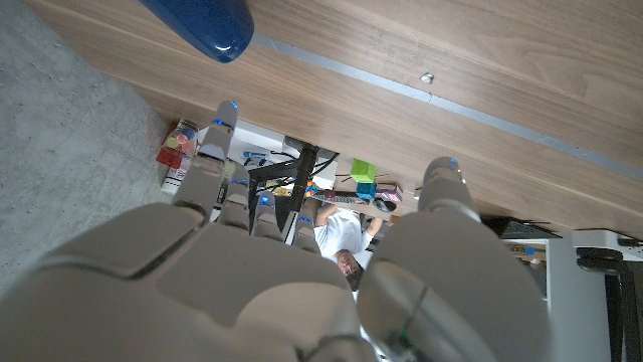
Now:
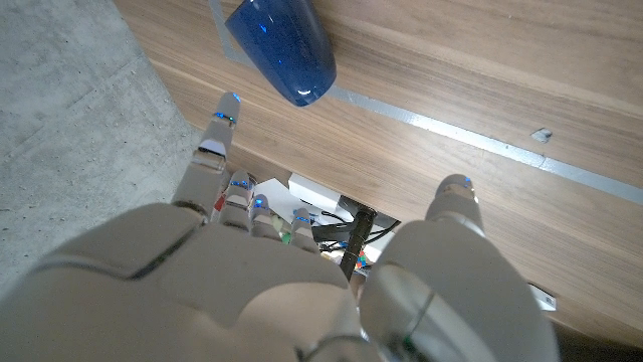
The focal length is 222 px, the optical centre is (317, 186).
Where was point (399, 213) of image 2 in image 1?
[337, 146]
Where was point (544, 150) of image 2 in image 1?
[430, 89]
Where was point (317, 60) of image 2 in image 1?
[230, 16]
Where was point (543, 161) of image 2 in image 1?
[430, 98]
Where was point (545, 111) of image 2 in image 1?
[427, 59]
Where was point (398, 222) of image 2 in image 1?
[337, 154]
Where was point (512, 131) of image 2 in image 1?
[408, 75]
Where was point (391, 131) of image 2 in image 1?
[316, 76]
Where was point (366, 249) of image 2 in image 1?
[314, 179]
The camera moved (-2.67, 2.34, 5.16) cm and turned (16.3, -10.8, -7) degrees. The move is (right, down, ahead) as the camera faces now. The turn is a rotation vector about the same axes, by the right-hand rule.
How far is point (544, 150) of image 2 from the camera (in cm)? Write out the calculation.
In image 1: (430, 89)
Lens distortion: small, but non-square pixels can throw off triangulation
Depth ≈ 25.4 cm
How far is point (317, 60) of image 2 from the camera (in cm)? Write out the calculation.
In image 1: (230, 16)
Lens distortion: small, but non-square pixels can throw off triangulation
Depth ≈ 23.5 cm
